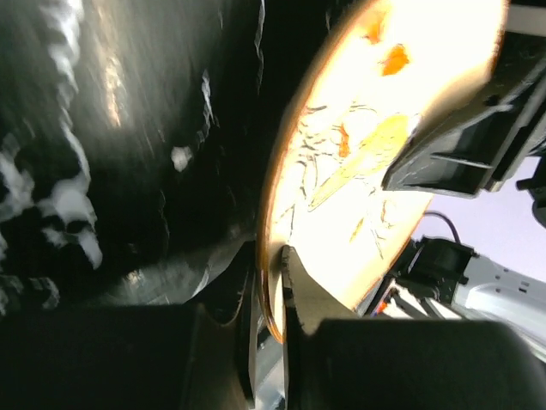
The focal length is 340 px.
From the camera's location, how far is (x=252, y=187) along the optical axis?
0.468 feet

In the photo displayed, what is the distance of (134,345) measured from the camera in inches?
1.23

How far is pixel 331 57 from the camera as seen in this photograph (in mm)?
110

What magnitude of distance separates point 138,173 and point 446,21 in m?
0.152

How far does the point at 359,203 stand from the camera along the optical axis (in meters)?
0.196

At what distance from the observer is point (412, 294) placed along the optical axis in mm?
492

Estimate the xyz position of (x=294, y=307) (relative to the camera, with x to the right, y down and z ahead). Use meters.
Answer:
(0.005, 0.024, 0.080)

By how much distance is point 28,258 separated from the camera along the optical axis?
7.2 centimetres

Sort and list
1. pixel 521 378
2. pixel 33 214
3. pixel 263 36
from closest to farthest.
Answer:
pixel 521 378
pixel 33 214
pixel 263 36

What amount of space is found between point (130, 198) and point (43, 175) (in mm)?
24

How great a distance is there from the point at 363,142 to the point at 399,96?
3.0 cm

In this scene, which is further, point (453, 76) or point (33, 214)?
point (453, 76)

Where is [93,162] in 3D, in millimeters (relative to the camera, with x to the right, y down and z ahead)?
(-40, -9, 74)

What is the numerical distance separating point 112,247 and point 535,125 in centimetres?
24.8

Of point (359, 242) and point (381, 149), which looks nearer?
point (381, 149)

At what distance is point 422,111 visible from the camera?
0.619 feet

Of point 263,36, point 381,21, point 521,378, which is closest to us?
point 521,378

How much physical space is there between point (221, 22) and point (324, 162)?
0.077 meters

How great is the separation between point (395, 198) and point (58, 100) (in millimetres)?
210

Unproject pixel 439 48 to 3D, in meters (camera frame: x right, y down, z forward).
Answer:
(0.081, -0.076, 0.162)

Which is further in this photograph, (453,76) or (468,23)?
(453,76)

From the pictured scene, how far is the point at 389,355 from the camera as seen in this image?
3.1 centimetres

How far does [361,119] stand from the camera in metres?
0.153
